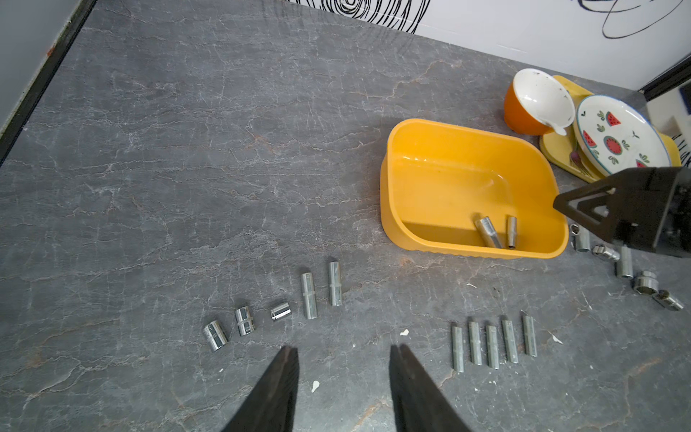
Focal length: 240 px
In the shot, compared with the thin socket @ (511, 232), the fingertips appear lower.
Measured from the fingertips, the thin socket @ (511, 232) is 0.366 metres away.
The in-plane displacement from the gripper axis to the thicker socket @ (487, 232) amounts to 0.206 metres to the right and 0.084 metres down.
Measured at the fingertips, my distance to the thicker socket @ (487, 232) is 0.325 metres.
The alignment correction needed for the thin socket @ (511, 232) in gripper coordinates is 0.251 metres to the right and 0.092 metres down.
